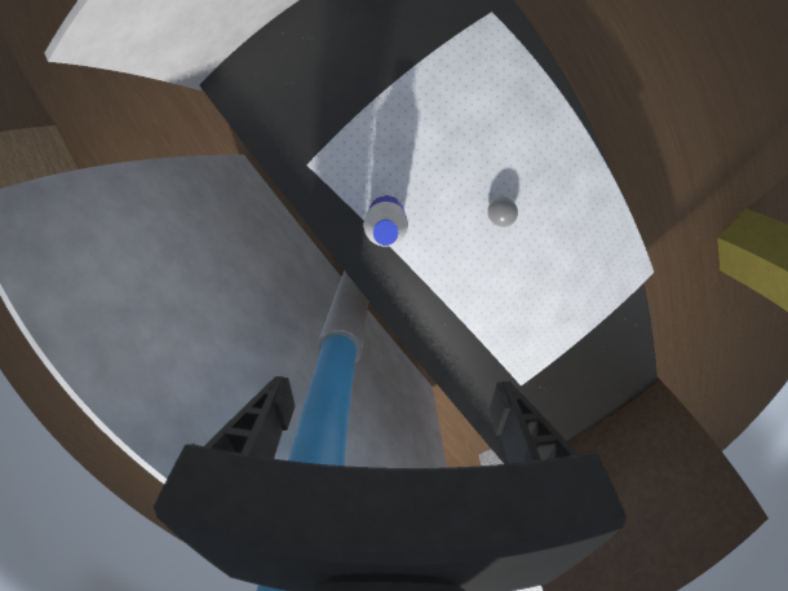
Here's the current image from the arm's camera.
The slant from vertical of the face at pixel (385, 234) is 90 deg.
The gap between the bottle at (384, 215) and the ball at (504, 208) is 139 millimeters.
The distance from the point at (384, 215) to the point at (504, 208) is 212 millimeters.
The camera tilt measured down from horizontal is 66 deg.
